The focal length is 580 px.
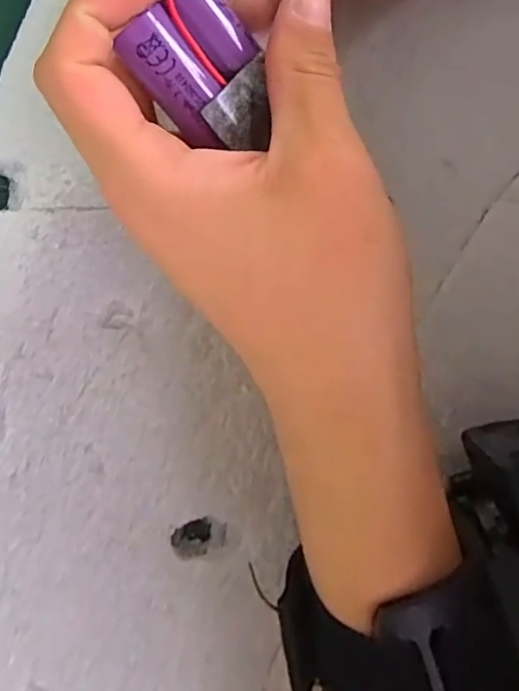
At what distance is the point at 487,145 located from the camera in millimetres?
215

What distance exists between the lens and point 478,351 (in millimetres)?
218

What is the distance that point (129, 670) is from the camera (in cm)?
21.0

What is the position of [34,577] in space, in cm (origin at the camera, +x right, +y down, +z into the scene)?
(-6.8, 6.2, 20.3)

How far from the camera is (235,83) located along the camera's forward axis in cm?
14.8

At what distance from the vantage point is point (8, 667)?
0.20 metres

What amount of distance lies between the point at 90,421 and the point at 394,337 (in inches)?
4.11

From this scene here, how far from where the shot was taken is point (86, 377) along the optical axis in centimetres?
20.2

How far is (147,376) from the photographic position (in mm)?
205

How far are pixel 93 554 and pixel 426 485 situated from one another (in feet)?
0.35

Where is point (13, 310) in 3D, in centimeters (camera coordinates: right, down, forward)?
(-8.2, -1.5, 19.6)

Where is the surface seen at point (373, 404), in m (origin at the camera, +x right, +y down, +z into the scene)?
(0.027, 0.010, 0.153)

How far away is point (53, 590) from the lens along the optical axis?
0.20m

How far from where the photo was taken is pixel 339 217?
13.6cm
